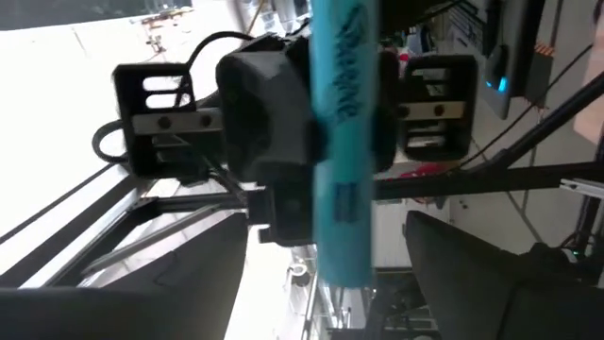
Lining up with the blue marker near (344, 20) — what's the left/right and up/down move for the gripper? Go 0.0 centimeters right and 6.4 centimeters up.
Where along the depth axis is the blue marker near (344, 20), counting from the camera? Estimated at 7.1 centimeters.
